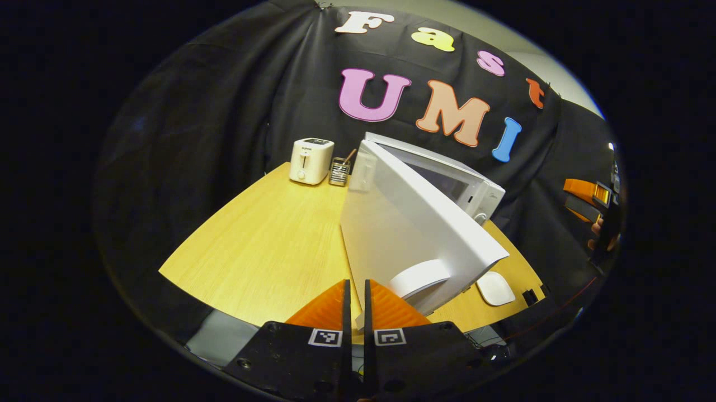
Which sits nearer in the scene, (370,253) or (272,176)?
(370,253)

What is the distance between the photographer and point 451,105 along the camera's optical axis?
2.002 feet

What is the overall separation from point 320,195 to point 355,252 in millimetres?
325

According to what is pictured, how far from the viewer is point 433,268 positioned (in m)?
0.115

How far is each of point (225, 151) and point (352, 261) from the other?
630 mm

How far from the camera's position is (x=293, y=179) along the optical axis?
591 millimetres

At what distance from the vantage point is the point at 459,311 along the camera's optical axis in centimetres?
25.9

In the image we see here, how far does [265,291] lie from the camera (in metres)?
0.227

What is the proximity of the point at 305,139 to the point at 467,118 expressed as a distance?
28.97 inches

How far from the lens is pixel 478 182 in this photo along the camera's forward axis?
392 millimetres

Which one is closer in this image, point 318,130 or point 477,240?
point 477,240

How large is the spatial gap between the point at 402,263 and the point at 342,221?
0.864ft

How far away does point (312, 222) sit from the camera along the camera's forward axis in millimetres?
432

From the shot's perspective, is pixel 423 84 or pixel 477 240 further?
pixel 423 84

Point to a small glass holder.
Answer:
[338,171]

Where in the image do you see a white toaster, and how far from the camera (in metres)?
[310, 161], 0.559 metres

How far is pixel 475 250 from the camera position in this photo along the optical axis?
0.091m

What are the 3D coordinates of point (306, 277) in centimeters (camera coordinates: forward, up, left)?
(28.1, -14.7, 9.0)

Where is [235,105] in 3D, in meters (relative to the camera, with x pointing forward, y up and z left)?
(0.443, 0.417, 0.453)
